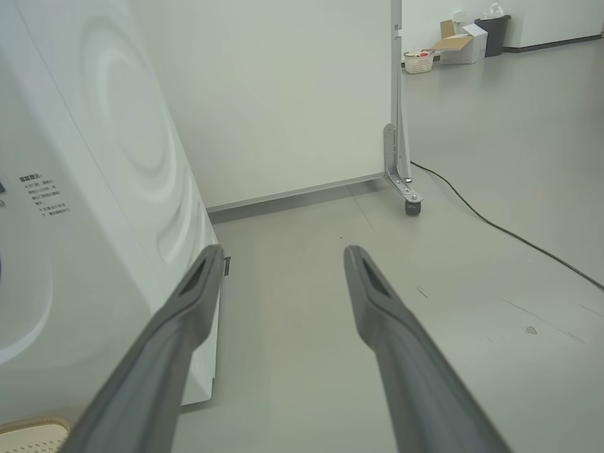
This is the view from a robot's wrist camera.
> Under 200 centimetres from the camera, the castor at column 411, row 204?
Yes
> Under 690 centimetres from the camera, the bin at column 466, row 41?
Yes
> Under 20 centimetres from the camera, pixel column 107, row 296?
No
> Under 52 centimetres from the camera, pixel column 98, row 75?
Yes
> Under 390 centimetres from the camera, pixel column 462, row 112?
Yes
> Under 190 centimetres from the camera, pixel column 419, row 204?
Yes
